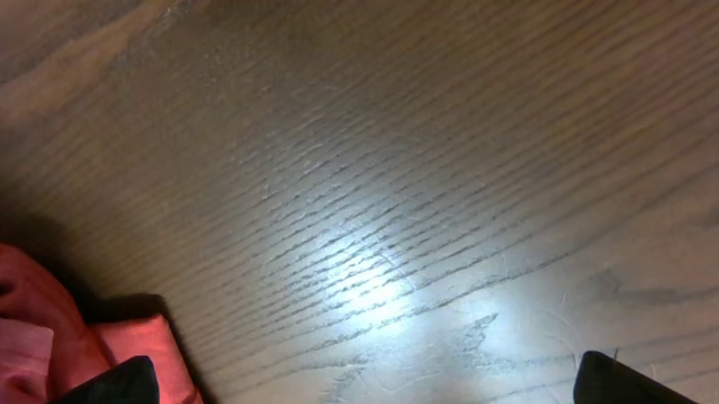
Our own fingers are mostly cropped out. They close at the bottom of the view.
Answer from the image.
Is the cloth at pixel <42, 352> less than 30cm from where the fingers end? yes
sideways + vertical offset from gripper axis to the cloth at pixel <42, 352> 14.6cm left, 5.8cm down
